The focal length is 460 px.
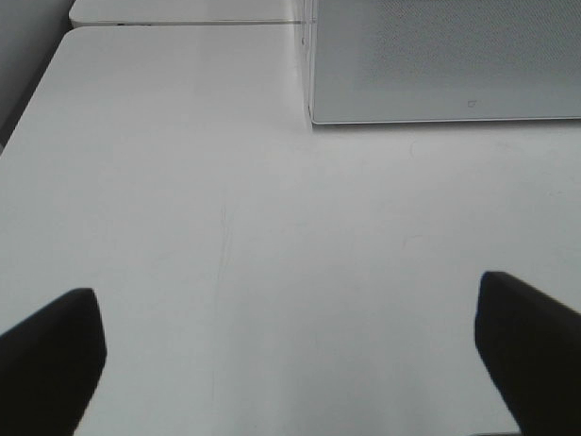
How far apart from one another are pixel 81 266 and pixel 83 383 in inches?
13.47

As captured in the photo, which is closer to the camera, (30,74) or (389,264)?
(389,264)

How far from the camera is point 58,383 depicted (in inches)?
4.00

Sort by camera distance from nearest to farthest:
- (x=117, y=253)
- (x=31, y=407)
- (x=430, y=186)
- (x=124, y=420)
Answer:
(x=31, y=407)
(x=124, y=420)
(x=117, y=253)
(x=430, y=186)

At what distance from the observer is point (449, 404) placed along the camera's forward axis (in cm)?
34.6

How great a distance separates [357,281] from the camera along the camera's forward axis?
41.0cm

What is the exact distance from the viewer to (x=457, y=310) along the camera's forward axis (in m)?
0.392

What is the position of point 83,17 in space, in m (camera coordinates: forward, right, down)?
(0.699, -0.312, -0.303)

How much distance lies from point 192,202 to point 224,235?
2.15 inches

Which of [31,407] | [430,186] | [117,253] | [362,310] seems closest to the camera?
[31,407]

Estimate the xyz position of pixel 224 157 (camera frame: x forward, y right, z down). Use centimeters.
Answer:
(50.9, -7.3, -6.7)

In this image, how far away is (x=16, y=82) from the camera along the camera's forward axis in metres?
0.632

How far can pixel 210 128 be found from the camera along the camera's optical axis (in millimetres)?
538

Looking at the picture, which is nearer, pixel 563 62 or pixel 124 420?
pixel 124 420

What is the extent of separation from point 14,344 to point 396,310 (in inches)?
13.28

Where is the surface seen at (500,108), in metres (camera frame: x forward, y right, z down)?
(0.509, 0.230, -0.121)

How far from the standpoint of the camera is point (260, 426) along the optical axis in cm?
33.9

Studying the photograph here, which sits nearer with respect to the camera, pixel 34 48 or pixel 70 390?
pixel 70 390

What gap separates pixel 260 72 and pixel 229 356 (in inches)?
15.00

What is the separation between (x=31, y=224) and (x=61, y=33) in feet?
1.349

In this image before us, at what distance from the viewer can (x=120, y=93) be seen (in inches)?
22.89

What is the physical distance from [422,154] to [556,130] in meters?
0.160

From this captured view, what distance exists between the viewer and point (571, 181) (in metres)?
0.476
